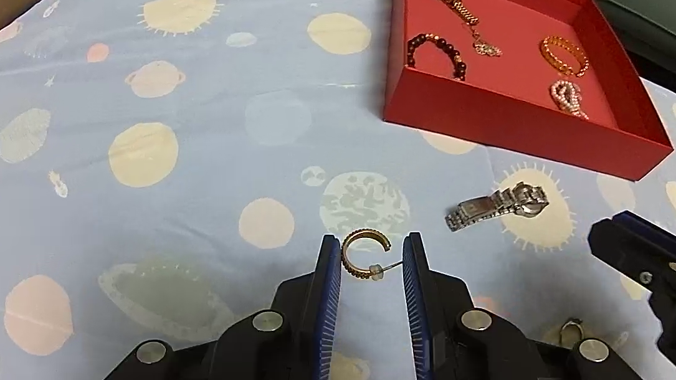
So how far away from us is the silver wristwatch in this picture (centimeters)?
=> 24.1 cm
